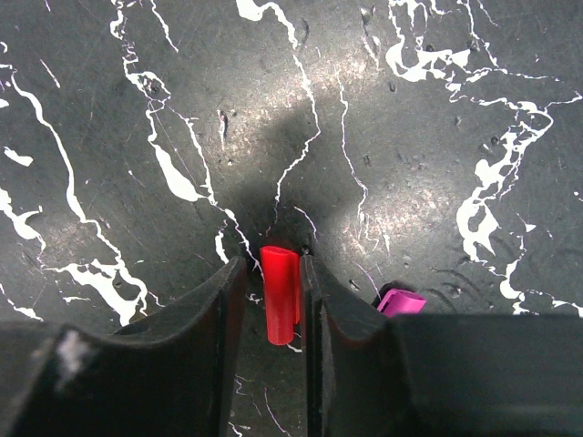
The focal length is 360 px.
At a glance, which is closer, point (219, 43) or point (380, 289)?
point (219, 43)

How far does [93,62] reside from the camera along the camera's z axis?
0.443 feet

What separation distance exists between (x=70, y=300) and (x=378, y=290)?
0.135m

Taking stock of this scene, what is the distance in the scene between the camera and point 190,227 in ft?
0.489

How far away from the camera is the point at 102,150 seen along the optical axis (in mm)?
142

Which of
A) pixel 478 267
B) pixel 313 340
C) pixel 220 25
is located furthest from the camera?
pixel 478 267

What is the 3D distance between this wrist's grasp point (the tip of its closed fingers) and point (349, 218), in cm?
3.7

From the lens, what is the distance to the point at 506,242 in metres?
0.150

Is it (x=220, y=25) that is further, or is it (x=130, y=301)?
(x=130, y=301)

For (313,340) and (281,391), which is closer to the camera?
(313,340)

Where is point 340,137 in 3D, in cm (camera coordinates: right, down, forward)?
(1.9, -3.3, 14.1)

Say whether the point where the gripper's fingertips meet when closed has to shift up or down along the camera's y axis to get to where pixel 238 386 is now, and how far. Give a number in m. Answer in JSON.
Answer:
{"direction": "down", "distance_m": 0.060}

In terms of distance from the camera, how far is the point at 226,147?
14.2 cm

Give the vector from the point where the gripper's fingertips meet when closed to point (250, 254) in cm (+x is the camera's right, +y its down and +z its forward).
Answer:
(-1.0, -0.3, 0.2)

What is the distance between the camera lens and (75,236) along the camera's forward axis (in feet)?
0.492

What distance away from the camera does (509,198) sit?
146 mm

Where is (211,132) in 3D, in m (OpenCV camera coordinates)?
(-0.032, -0.035, 0.141)

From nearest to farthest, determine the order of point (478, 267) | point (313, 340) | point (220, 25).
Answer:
point (313, 340), point (220, 25), point (478, 267)

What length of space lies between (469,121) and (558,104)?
3.5cm

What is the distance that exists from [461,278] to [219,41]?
13.7cm

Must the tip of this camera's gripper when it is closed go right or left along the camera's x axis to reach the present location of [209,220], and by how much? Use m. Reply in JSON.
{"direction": "left", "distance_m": 0.026}

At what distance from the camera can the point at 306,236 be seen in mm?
150

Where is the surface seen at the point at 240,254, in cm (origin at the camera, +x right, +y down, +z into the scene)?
(-2.2, 1.4, 15.2)

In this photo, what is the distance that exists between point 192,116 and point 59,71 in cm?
5.3

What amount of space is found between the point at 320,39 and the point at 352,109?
2.8 cm

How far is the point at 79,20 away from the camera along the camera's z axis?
13.2 cm

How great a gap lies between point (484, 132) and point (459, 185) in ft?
0.073
